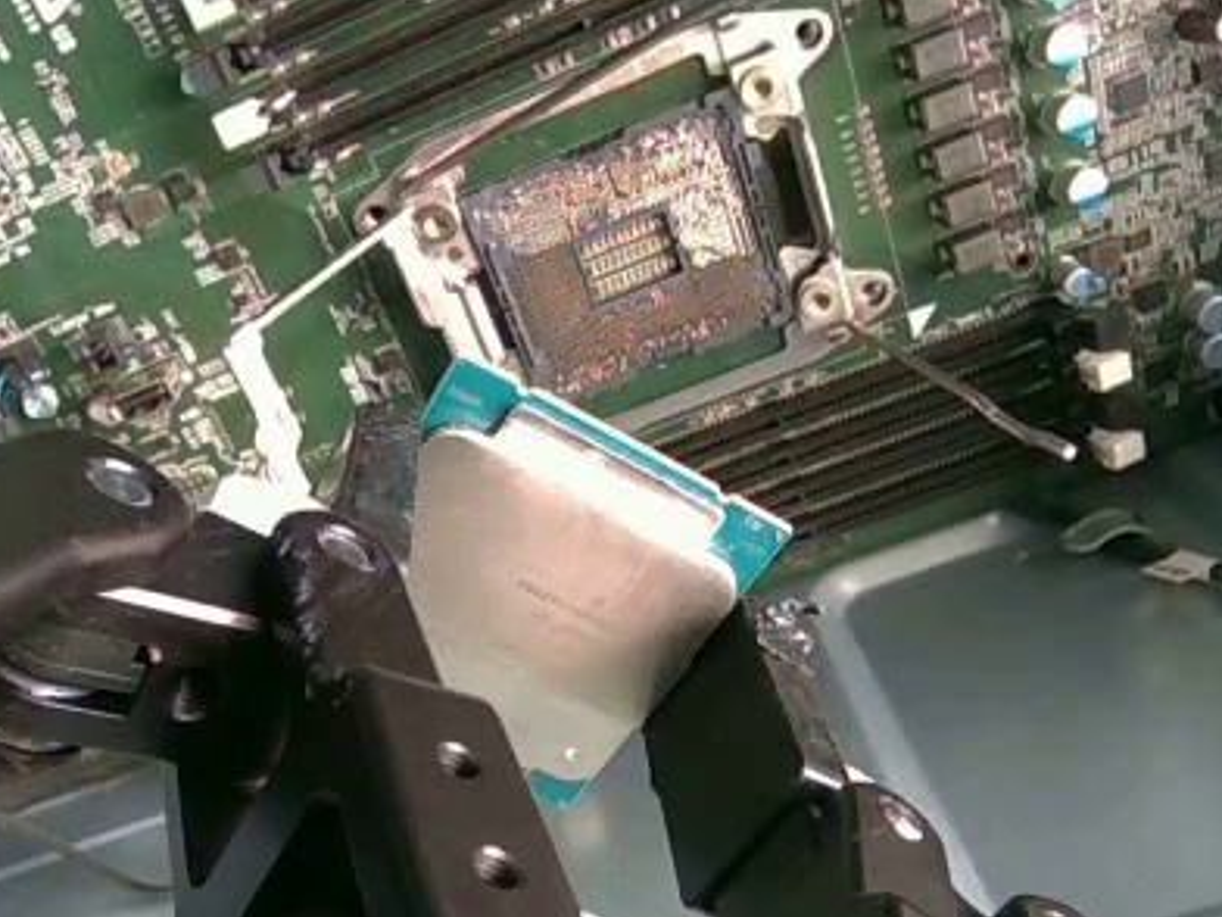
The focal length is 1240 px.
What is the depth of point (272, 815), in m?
0.100
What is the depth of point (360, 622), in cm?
10.7
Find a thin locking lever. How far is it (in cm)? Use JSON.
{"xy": [995, 413], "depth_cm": 28.3}
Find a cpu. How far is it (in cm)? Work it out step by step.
Position in the image: (572, 600)
Edges: (418, 453), (682, 672)
Size in pixels = sqrt((682 - 418)**2 + (672 - 453)**2) = 343 px
Physical size ~ 4.3 cm
Distance = focal length * physical size / size in pixels = 1240 * 4.3 / 343 = 15.5 cm
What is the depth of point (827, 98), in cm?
24.9
